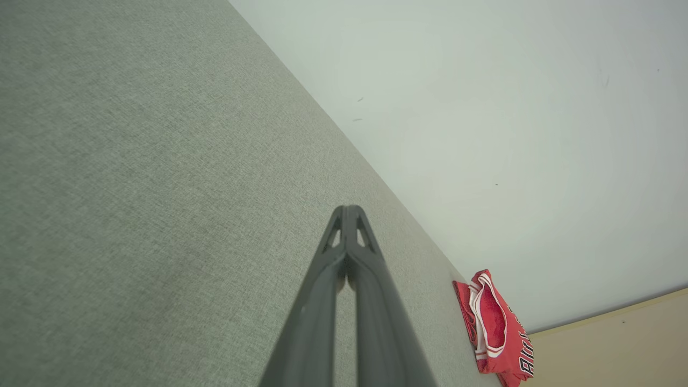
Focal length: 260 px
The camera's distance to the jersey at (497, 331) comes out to 48.8 centimeters.
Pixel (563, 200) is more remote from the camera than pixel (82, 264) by 59.4 centimeters.
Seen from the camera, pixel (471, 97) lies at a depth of 55.5 centimeters.
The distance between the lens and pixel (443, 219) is 76.6 centimeters.
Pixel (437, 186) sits 69.7 centimeters from the camera.
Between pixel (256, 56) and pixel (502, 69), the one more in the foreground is pixel (256, 56).
